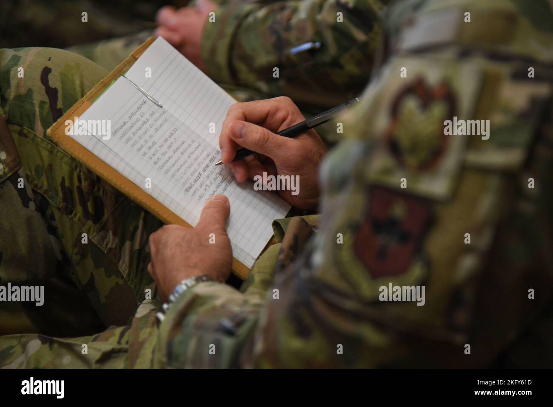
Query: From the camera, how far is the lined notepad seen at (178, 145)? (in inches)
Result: 26.1 in from the camera.
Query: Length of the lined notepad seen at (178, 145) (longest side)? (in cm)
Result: around 19.3 cm
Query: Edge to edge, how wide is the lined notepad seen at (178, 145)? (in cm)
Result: It's about 11.2 cm across.
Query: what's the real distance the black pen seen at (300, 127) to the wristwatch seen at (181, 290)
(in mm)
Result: I'd say 195 mm.
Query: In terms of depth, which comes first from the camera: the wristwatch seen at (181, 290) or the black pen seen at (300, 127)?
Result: The wristwatch is closest.
